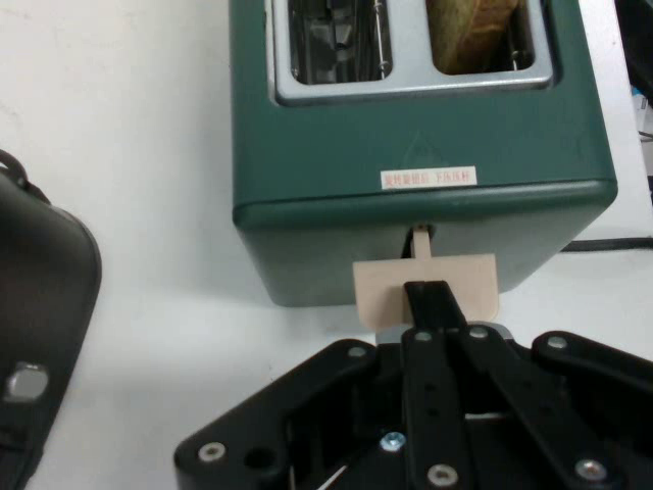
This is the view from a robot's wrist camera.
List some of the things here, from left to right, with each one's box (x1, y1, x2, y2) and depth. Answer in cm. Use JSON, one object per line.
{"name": "black case", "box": [0, 151, 101, 490], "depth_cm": 29.4}
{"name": "green toaster", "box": [230, 0, 617, 306], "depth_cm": 19.9}
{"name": "bread slice", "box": [426, 0, 520, 75], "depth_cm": 23.1}

